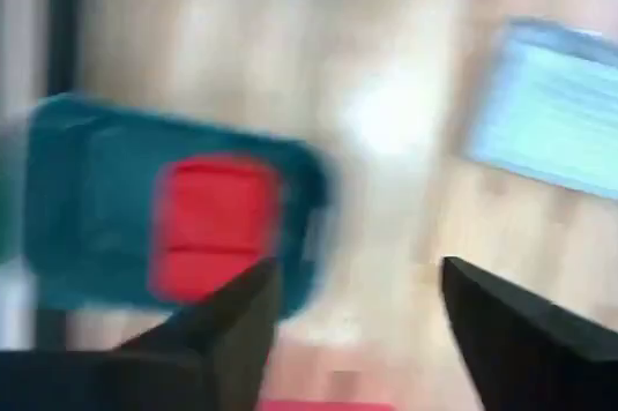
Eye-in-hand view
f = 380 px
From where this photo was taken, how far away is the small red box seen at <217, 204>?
As far as I can tell, the small red box seen at <217, 204> is 166 mm from the camera.

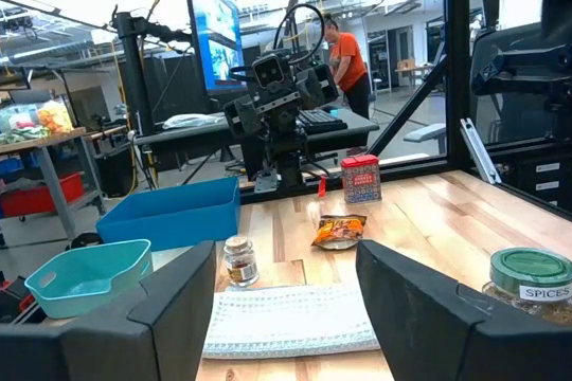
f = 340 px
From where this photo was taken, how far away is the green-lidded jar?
As far as I can tell, the green-lidded jar is 212 mm from the camera.

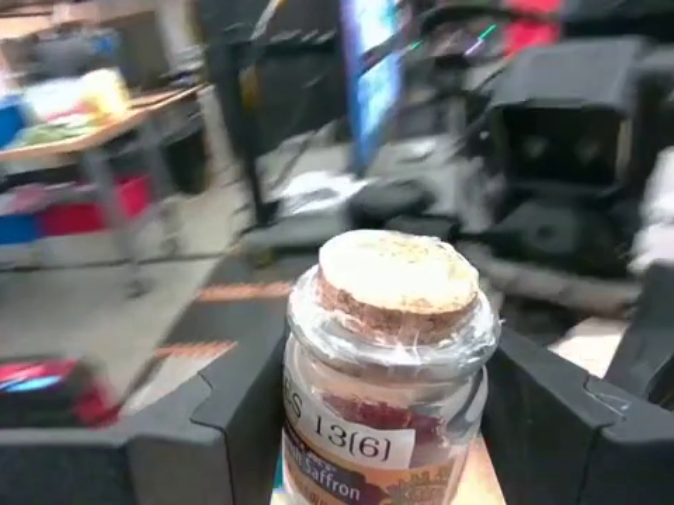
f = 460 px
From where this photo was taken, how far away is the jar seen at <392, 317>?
As far as I can tell, the jar seen at <392, 317> is 71 mm from the camera.

